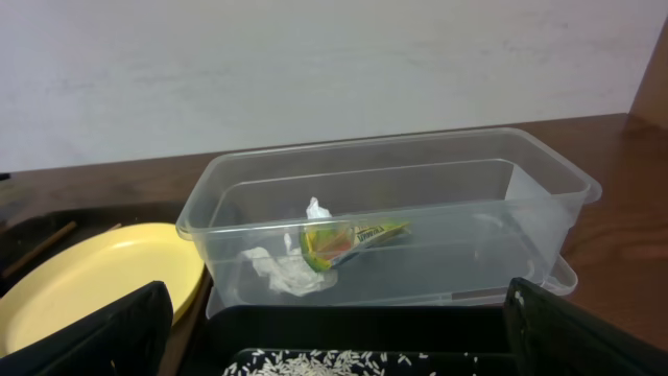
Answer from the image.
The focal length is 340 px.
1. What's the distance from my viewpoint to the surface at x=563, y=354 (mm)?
Depth: 69 millimetres.
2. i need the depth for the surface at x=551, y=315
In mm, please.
Somewhere near 74 millimetres.
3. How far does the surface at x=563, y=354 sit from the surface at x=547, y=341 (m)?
roughly 0.005 metres
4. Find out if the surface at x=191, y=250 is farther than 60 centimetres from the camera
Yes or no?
No.
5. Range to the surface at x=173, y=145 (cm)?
62.1 centimetres from the camera.
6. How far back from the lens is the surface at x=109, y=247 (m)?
I'd say 0.388 metres.
